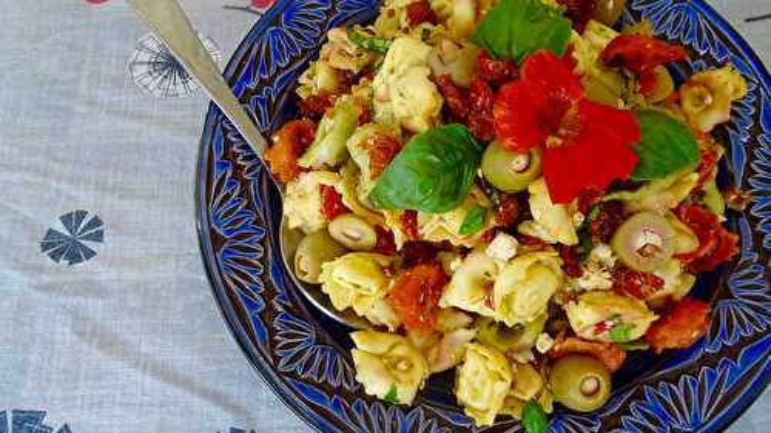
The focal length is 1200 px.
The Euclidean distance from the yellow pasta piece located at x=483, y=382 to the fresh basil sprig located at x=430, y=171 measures 9 cm.
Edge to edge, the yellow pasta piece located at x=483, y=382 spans 2 cm.
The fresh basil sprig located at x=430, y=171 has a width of 3 cm.
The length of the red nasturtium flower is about 5 cm.
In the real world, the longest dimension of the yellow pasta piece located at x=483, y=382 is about 3 cm.
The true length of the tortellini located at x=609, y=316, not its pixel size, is 3 cm.
